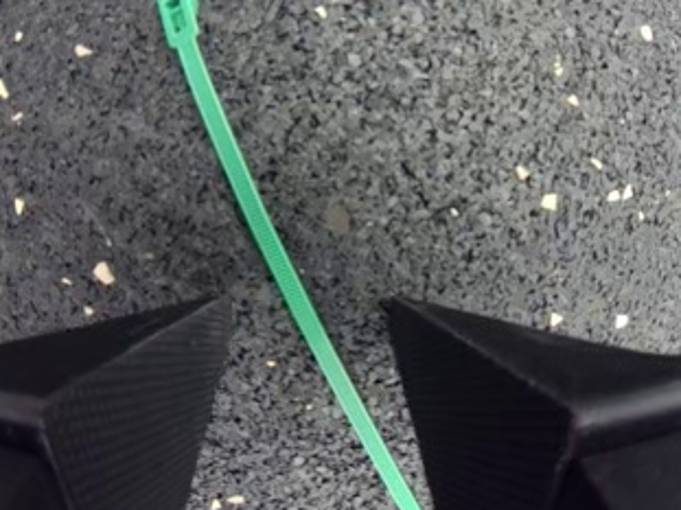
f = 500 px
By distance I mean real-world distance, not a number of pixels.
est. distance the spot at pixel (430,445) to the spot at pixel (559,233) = 61 mm
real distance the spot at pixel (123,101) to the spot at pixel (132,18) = 21 mm
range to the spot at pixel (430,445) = 108 mm
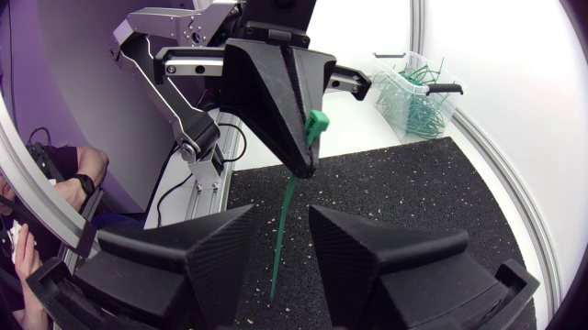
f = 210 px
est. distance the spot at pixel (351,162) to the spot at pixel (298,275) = 264 mm
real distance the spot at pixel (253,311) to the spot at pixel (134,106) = 1684 mm
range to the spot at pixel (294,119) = 85 mm
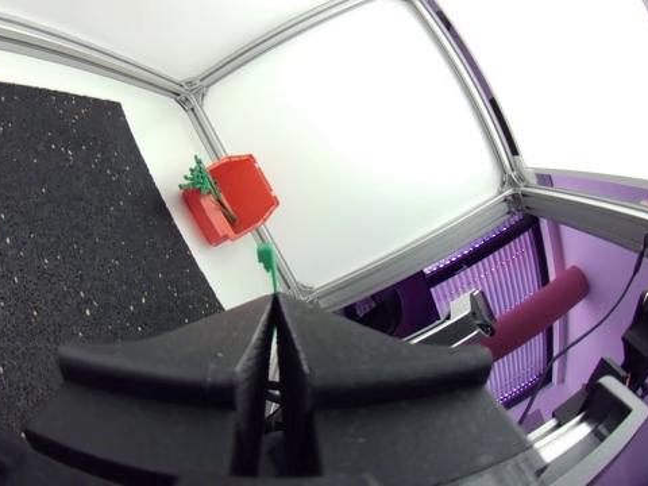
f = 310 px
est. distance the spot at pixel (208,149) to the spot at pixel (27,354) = 741 mm
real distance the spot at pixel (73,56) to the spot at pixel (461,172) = 965 mm
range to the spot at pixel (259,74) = 759 mm
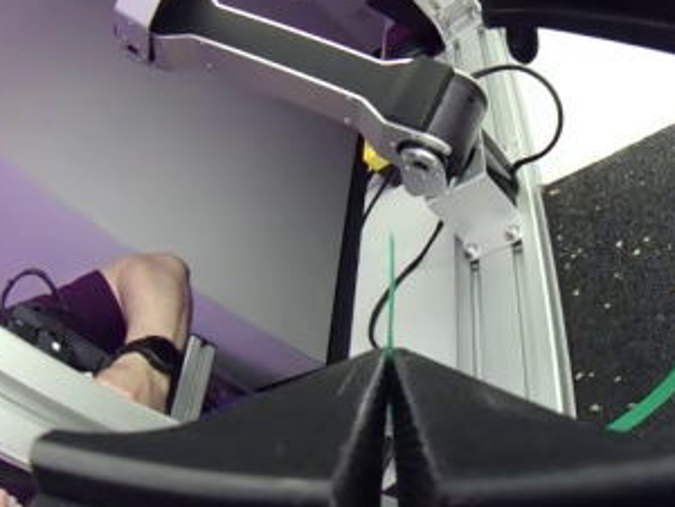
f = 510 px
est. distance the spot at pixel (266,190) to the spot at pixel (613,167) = 1458 mm
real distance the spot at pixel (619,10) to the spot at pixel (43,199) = 1348 mm
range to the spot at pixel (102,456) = 40 mm
